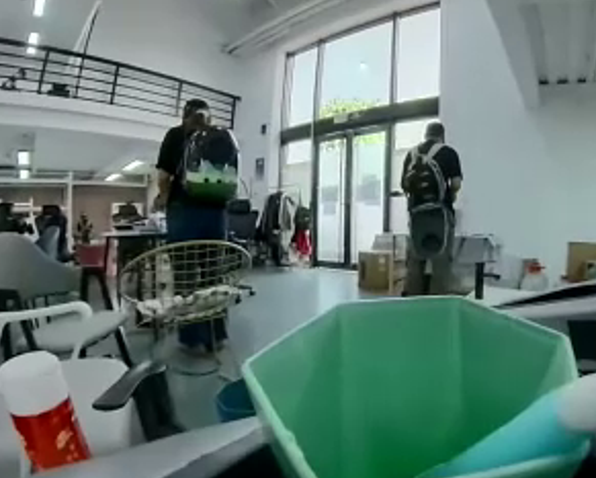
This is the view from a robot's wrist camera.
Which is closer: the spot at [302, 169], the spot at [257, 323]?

The spot at [257, 323].

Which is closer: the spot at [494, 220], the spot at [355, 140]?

The spot at [494, 220].

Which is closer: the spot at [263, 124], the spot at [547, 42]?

The spot at [547, 42].

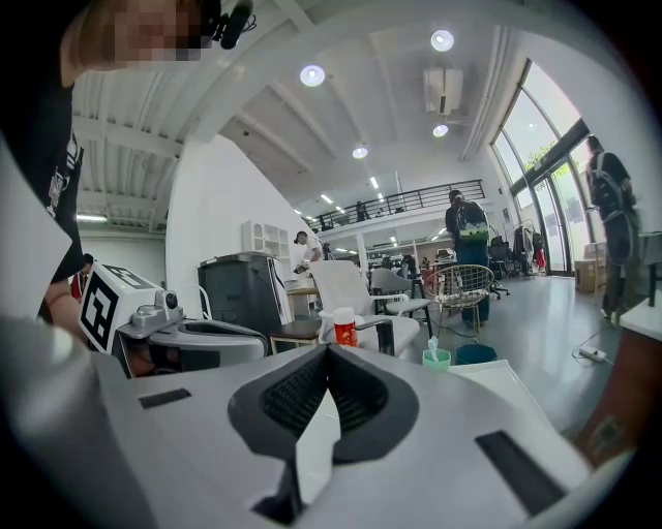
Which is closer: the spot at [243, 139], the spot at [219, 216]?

The spot at [219, 216].

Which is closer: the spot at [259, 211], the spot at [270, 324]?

The spot at [270, 324].

